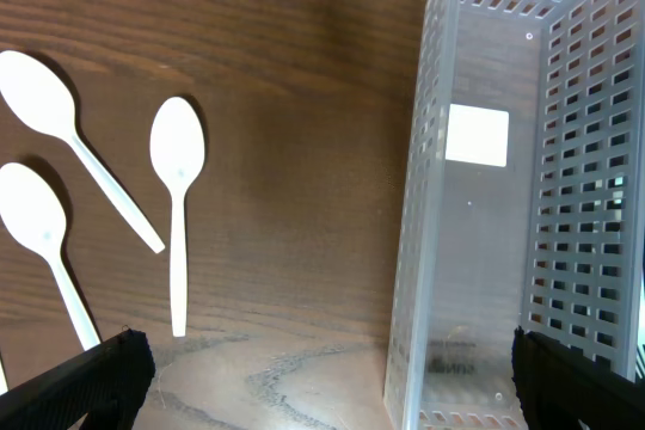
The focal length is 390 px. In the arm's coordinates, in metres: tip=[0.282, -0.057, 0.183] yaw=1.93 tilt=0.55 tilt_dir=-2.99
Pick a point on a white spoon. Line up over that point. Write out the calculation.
White spoon: pixel (177, 145)
Where the gripper would land: (292, 282)
Error right in the image ≈ -0.086 m
Error up in the image ≈ 0.098 m
Image right, in the arm's axes = (cos(yaw), sin(yaw)) = (cos(1.93), sin(1.93)) = (-0.352, 0.936)
Image up, in the arm's axes = (-sin(yaw), cos(yaw)) = (-0.936, -0.352)
Move = error right × image right + error up × image up = -0.086 × (-0.352, 0.936) + 0.098 × (-0.936, -0.352) = (-0.061, -0.115) m
Target = tip + move = (0.282, -0.057) + (-0.061, -0.115) = (0.221, -0.172) m
Length of the move = √((-0.061)² + (-0.115)²) = 0.130 m
Already lined up (within 0.02 m)? 0.130 ≥ 0.02, so no
